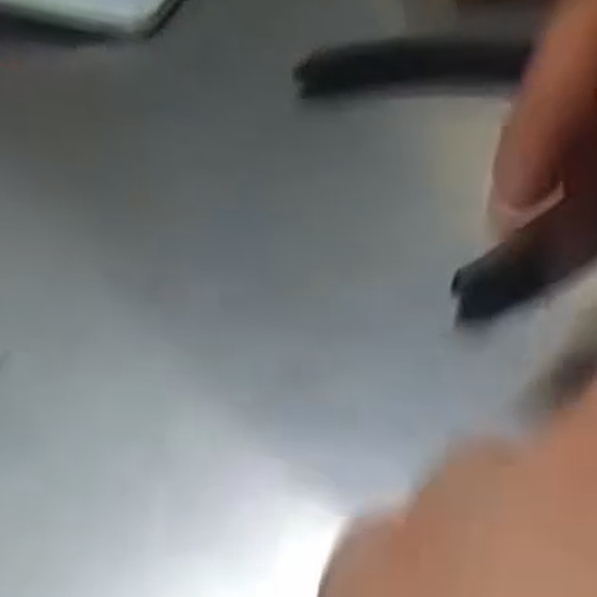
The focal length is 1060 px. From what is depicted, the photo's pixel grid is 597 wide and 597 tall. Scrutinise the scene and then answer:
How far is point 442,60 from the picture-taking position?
0.343 m

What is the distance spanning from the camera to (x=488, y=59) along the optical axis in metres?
0.340

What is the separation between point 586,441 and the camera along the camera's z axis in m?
0.129

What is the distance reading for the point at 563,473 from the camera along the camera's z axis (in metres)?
0.124

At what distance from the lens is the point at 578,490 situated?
121 mm
